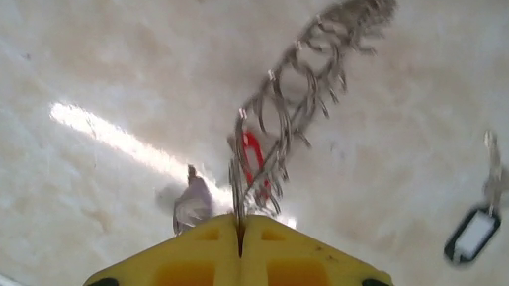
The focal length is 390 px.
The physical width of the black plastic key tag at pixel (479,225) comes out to 23 mm.
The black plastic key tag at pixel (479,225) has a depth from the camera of 266 mm.
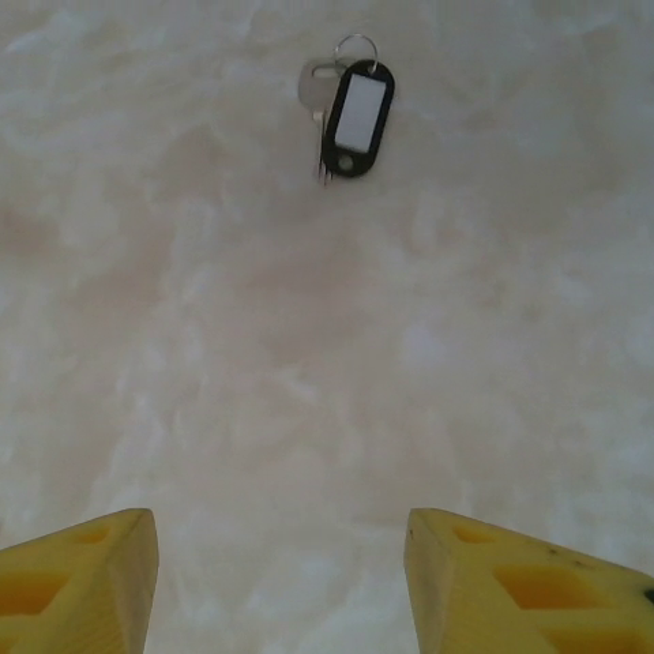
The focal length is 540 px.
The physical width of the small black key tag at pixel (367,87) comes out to 22 mm.
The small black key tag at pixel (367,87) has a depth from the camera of 216 mm.
